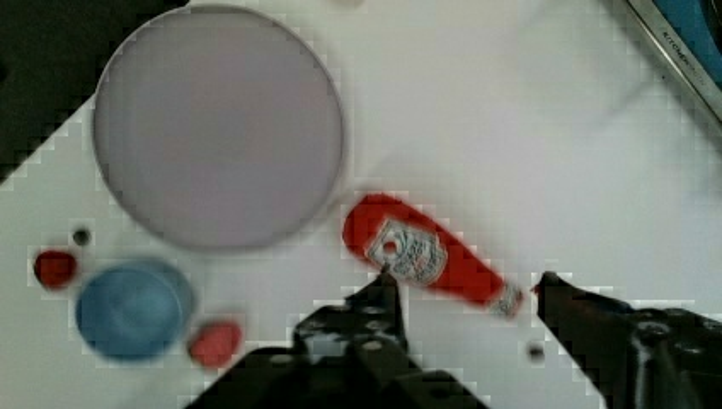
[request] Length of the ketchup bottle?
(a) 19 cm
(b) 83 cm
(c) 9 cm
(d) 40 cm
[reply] a
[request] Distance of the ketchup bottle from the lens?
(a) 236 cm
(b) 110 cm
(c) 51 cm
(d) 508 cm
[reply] c
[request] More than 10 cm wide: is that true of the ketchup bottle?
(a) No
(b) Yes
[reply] a
